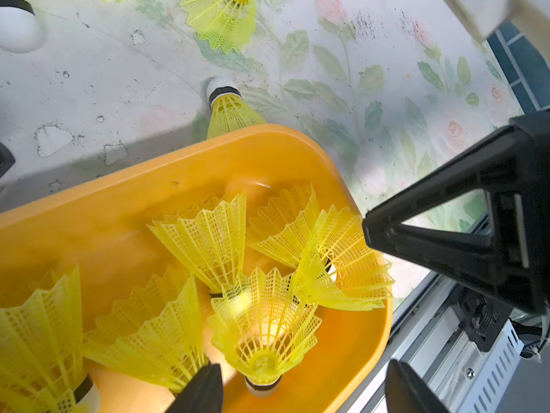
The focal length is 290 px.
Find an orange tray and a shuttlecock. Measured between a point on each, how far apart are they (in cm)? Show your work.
Orange tray: pixel (83, 226), depth ~ 15.5 cm
Shuttlecock: pixel (265, 327), depth ~ 18.6 cm
Difference in the image plane ~ 11.2 cm
Depth difference = 18.6 - 15.5 = 3.1 cm
Straight-line distance = sqrt(difference in the image plane**2 + depth difference**2) = sqrt(11.2**2 + 3.1**2) = 11.6 cm
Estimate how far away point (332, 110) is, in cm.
30.6
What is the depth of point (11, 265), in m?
0.140
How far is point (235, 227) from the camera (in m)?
0.182
